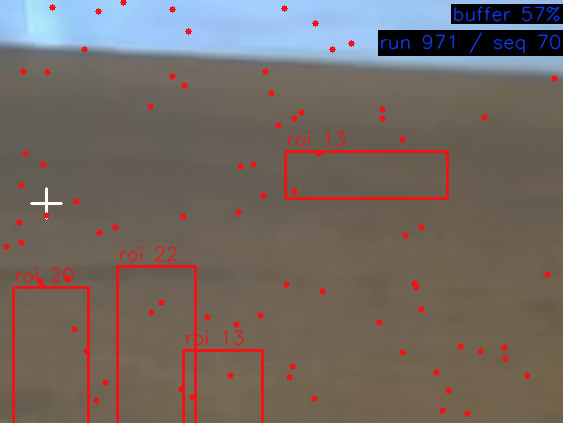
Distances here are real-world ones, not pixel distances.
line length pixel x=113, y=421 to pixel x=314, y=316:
12.3 cm
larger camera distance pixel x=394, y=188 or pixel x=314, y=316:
pixel x=394, y=188
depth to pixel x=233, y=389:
40.0 cm
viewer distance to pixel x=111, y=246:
48.1 cm
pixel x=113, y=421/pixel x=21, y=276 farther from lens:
pixel x=21, y=276
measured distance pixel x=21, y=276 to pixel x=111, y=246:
5.6 cm
